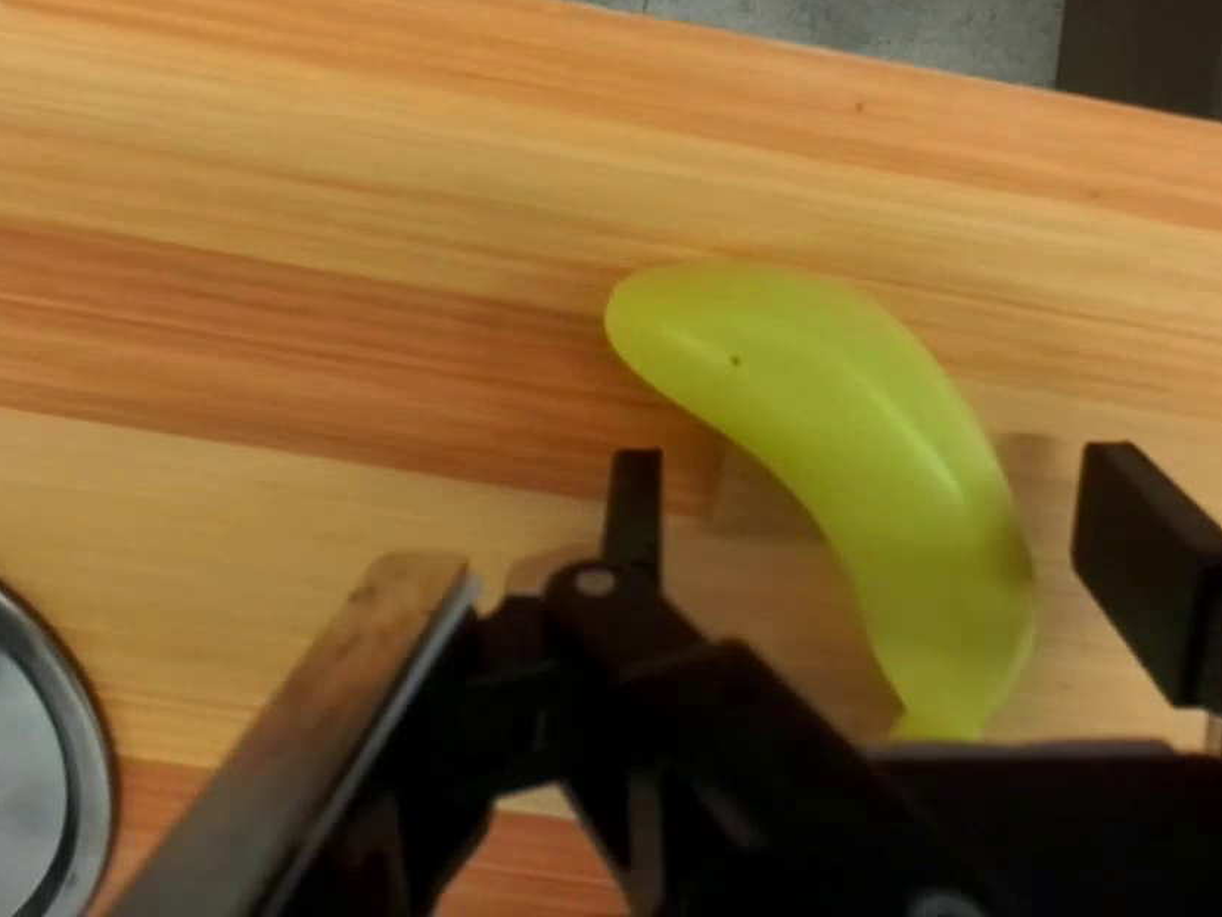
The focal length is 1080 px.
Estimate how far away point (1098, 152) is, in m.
0.172
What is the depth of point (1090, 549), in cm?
16.5
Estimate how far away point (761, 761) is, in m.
0.086
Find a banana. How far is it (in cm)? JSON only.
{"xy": [764, 347], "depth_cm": 15.3}
